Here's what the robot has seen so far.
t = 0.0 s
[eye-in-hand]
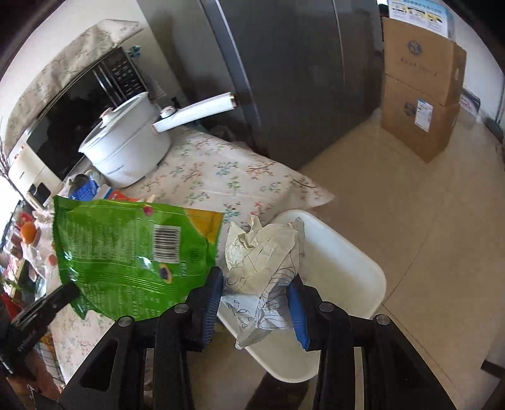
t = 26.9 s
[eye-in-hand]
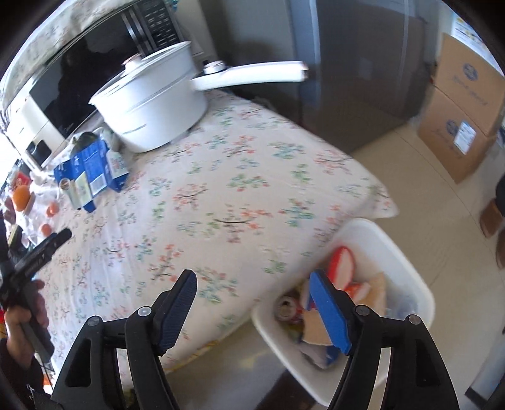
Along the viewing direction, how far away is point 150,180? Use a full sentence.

From where the picture was taken, point 150,180 is about 12.2 inches away.

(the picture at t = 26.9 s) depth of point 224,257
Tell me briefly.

In camera coordinates, point 224,257 has a depth of 8.6 inches.

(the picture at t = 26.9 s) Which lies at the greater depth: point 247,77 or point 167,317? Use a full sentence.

Between point 167,317 and point 247,77, the one that lies farther from the camera is point 247,77.

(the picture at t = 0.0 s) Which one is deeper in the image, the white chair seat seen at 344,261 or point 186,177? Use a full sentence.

Of point 186,177 and the white chair seat seen at 344,261, the camera is farther from point 186,177.

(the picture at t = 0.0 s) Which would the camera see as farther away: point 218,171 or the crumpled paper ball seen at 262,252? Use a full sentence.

For point 218,171 versus the crumpled paper ball seen at 262,252, the deeper object is point 218,171.

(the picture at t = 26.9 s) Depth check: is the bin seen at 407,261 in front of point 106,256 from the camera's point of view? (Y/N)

Y

